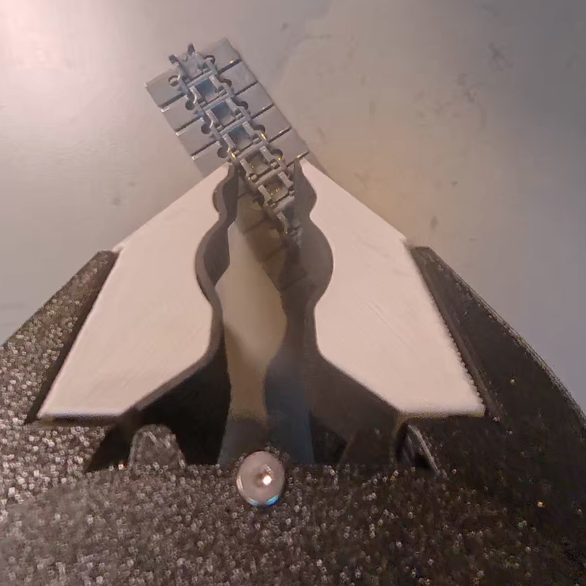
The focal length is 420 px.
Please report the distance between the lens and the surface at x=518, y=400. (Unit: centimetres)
approximately 7.2 cm

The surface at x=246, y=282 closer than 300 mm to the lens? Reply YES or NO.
YES

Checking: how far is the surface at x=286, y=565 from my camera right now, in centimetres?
approximately 5.2 cm

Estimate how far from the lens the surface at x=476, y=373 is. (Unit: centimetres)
approximately 7.5 cm

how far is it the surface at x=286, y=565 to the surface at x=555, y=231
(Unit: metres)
approximately 0.145 m

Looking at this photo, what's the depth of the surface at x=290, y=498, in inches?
approximately 2.2 in

